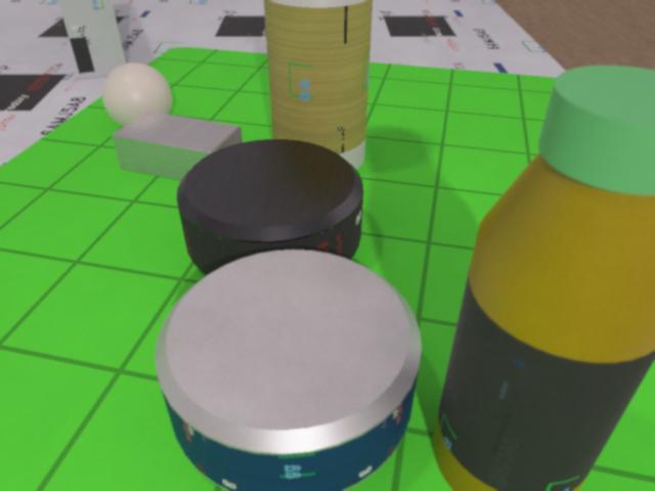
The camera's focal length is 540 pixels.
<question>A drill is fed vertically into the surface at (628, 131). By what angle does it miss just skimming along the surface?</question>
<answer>0 deg</answer>
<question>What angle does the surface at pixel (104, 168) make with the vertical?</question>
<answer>90 deg</answer>
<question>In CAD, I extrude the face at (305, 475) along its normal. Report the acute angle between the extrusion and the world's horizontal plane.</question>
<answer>0 deg</answer>
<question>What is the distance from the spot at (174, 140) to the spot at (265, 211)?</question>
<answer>4 inches</answer>
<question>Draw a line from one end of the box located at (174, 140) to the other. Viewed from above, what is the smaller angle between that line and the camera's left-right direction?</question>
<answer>19 deg</answer>
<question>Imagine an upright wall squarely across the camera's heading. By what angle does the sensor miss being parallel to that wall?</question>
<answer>38 deg</answer>
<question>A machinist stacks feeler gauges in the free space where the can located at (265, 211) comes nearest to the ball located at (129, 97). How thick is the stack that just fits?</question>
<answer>4 inches</answer>
